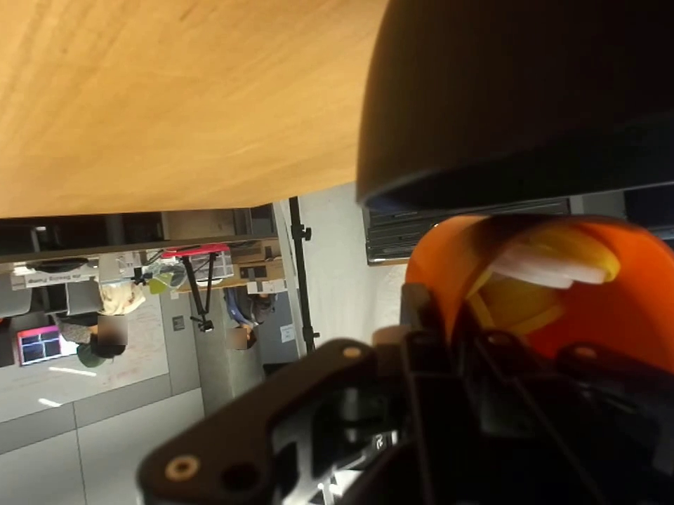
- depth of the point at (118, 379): 16.1 ft
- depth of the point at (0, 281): 9.0 ft
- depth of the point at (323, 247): 5.6 ft
